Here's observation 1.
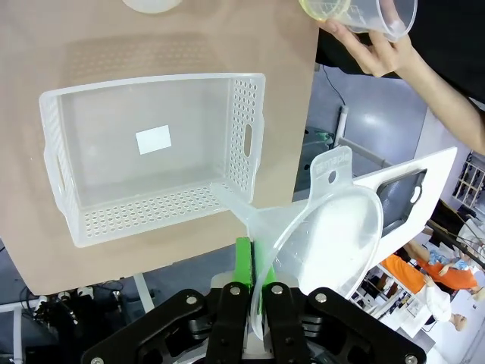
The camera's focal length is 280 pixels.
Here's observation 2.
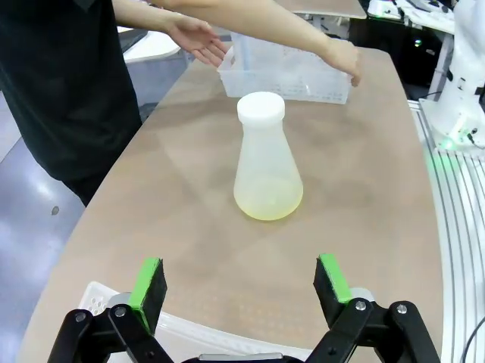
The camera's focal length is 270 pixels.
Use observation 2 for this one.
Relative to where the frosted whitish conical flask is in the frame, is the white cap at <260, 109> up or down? Up.
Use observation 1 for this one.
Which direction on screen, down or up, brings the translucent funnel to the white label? Up.
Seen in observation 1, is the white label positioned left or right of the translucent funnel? Left.
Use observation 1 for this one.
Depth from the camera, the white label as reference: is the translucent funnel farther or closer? Closer.
